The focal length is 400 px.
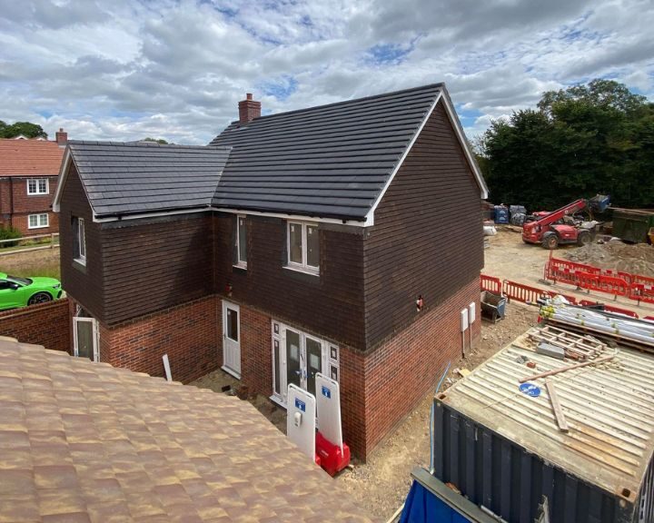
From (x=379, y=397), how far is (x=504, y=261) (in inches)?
785

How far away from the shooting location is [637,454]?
5254mm

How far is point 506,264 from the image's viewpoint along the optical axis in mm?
25375

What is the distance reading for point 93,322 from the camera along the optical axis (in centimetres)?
1145

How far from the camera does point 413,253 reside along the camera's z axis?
10203 millimetres

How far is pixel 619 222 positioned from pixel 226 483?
3597cm

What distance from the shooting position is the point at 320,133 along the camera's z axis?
1209 cm

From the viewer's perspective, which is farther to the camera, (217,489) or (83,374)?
(83,374)

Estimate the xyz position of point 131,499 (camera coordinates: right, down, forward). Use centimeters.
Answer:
(-111, 136, 230)

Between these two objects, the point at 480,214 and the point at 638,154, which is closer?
the point at 480,214

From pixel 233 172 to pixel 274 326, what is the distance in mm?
5403

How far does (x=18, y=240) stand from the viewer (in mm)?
29141

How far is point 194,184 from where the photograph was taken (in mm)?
12414

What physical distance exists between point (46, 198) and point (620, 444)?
40.7 meters

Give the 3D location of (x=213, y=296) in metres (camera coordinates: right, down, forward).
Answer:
(-3.55, 1.10, 12.68)

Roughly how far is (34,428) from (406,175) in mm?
8689

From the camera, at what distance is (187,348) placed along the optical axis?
12164 mm

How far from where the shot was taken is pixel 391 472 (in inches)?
340

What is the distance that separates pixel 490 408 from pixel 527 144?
44749 millimetres

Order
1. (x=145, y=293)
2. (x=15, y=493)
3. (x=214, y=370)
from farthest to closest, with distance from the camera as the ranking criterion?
(x=214, y=370), (x=145, y=293), (x=15, y=493)

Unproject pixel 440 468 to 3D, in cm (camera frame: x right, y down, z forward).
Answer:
(186, 338, 661)

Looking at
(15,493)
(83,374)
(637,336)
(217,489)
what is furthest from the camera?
(637,336)
